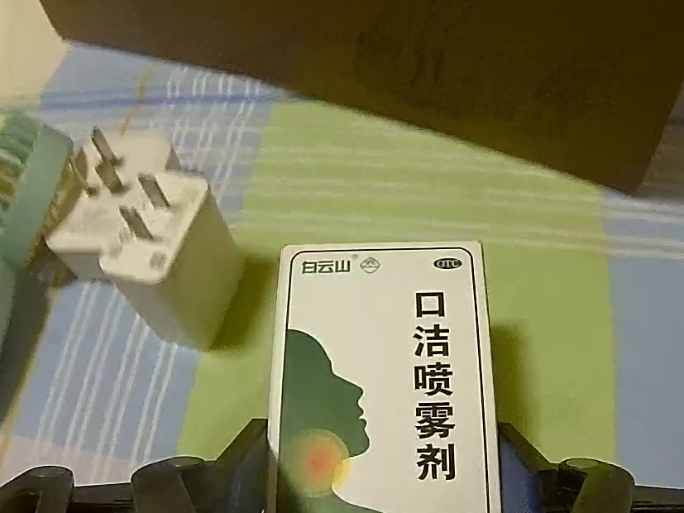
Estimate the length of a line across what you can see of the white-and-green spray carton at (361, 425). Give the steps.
Physical span: about 4.9 cm
Edge pixels: (268, 427), (495, 423)
Span in the image = sqrt((495 - 268)^2 + (427 - 423)^2) = 227 px
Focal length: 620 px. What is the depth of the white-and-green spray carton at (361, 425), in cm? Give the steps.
Depth = focal length * physical span / span in the image = 620 * 4.9 / 227 = 13.4 cm
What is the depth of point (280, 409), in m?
0.133
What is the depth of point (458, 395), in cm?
13.2
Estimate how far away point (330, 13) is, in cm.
22.5
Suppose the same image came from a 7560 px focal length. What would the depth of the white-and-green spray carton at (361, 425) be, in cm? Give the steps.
Depth = focal length * physical span / span in the image = 7560 * 4.9 / 227 = 163.2 cm
